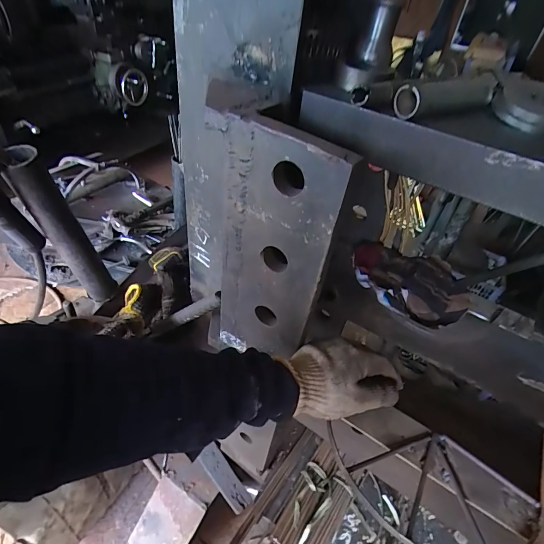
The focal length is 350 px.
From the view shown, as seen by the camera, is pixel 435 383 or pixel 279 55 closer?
pixel 279 55

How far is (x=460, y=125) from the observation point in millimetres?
315

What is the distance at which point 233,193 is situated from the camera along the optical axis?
35.5cm

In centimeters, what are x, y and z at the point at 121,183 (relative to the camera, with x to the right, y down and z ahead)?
(-41.1, -24.3, 95.8)

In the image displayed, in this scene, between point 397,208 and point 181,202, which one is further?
point 181,202

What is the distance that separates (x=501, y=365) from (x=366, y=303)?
0.809 ft

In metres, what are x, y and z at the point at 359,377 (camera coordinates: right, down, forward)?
(0.097, 0.116, 0.385)

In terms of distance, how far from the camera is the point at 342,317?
0.741m

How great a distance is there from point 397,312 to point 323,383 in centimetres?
20.2

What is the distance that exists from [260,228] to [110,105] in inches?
83.63

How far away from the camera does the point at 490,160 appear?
0.290m

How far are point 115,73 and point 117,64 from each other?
51mm

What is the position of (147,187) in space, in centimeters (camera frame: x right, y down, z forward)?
(-34.3, -23.2, 96.4)

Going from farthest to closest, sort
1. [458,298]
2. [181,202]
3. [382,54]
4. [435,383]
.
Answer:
[435,383] → [181,202] → [458,298] → [382,54]

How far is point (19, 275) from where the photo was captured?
1.842 metres

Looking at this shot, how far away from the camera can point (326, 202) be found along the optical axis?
295mm

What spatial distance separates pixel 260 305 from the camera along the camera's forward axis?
42.7 cm

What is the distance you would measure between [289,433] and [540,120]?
856 millimetres

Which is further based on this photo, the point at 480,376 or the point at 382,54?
the point at 480,376

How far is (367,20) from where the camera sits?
1.263 ft

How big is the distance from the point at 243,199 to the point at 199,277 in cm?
28.7

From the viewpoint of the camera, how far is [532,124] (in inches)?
13.11

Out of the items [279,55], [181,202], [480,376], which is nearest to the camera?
[279,55]
